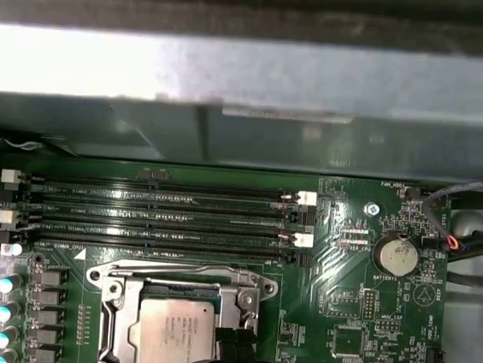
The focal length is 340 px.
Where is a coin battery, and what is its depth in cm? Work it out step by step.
Pixel: (397, 255)
Opposite edges: (375, 244), (417, 264)
Size in the image = √((417 - 375)² + (264 - 244)²) = 47 px
Real size ≈ 2.3 cm
Depth = focal length · real size / size in the image = 340 · 2.3 / 47 = 16.6 cm
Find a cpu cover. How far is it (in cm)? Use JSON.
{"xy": [117, 330], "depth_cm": 17.7}
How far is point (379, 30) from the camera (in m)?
0.034
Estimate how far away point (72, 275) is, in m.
0.183
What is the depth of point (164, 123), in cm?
9.5
